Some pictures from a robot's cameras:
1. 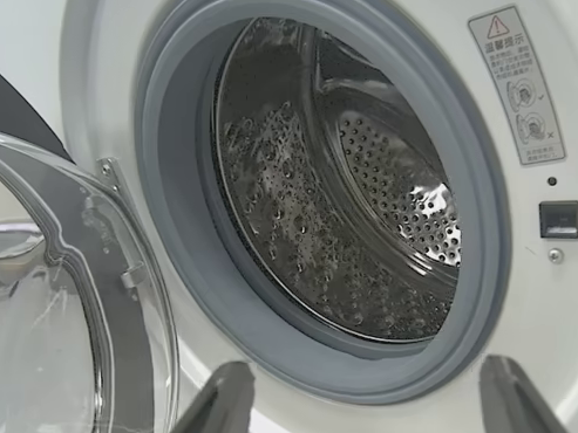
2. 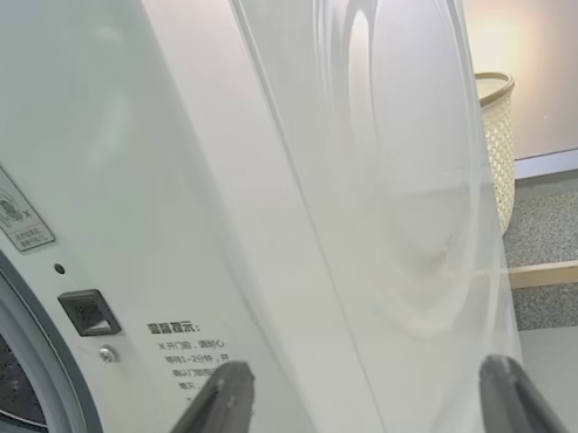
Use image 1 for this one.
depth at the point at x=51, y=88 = 55.3cm
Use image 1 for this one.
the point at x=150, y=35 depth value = 47.4cm
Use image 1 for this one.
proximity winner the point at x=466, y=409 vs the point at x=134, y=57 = the point at x=466, y=409
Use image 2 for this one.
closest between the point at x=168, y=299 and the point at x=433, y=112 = the point at x=168, y=299
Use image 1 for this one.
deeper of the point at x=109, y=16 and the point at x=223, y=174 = the point at x=223, y=174
